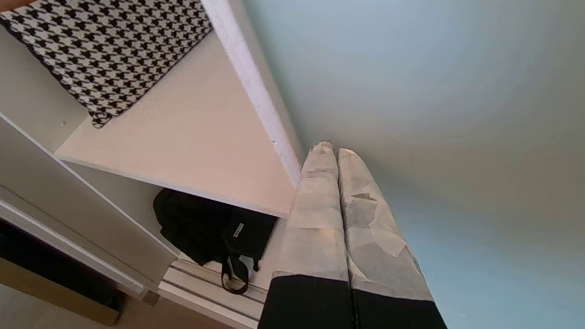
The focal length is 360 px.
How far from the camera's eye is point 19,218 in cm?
68.4

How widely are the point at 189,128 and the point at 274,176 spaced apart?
0.206m

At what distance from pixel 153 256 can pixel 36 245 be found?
0.870ft

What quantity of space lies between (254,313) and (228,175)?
0.496m

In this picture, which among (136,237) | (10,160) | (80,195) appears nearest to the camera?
(10,160)

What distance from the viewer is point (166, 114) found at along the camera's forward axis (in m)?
0.657

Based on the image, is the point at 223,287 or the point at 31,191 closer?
the point at 31,191

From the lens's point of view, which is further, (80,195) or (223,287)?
(223,287)

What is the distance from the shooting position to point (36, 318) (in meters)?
1.117

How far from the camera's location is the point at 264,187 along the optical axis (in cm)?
48.6

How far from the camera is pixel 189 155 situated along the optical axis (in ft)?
1.864

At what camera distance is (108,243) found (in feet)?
2.723

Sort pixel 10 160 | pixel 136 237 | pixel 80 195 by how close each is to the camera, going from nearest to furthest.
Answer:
pixel 10 160
pixel 80 195
pixel 136 237

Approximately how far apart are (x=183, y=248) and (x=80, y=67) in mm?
489

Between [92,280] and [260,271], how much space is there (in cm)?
49.3

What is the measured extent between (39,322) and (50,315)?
3.9 centimetres

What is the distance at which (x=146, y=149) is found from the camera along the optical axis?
24.03 inches

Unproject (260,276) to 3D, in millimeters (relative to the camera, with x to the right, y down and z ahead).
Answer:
(-82, 293, 917)

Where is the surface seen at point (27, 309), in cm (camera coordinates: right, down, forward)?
(-86.4, 47.4, 114.6)

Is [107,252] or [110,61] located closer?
[110,61]

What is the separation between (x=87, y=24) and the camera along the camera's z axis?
23.73 inches

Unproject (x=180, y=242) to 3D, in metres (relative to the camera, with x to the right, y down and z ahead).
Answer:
(-0.285, 0.198, 0.903)

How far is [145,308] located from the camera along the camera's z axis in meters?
1.035
